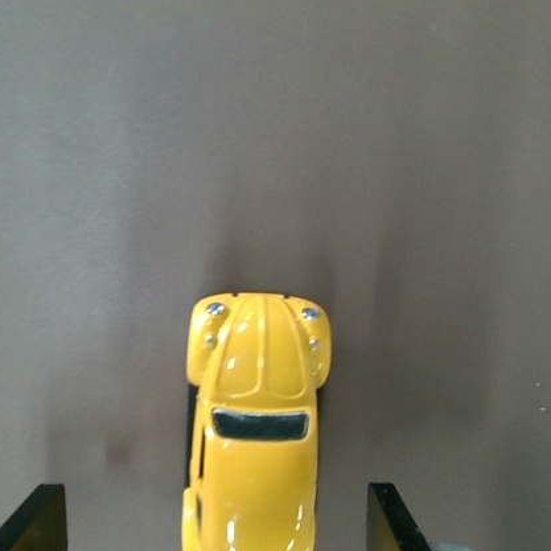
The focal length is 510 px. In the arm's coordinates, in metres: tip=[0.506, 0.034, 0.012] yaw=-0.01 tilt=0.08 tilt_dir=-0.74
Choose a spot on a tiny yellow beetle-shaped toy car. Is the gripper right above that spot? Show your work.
Tiny yellow beetle-shaped toy car: pixel (253, 449)
Spot straight below the gripper: (217, 492)
Gap right in the image ≈ 0.011 m
Gap up in the image ≈ 0.019 m
Image right, in the arm's axes = (cos(yaw), sin(yaw)) = (cos(-0.01), sin(-0.01)) = (1.000, -0.010)
Image up, in the arm's axes = (-sin(yaw), cos(yaw)) = (0.010, 1.000)
Move = gap right × image right + gap up × image up = 0.011 × (1.000, -0.010) + 0.019 × (0.010, 1.000) = (0.011, 0.019) m
Target = tip + move = (0.506, 0.034) + (0.011, 0.019) = (0.517, 0.053) m
Length of the move = √(0.011² + 0.019²) = 0.022 m
Lined up (within 0.02 m)? 0.022 ≥ 0.02, so no
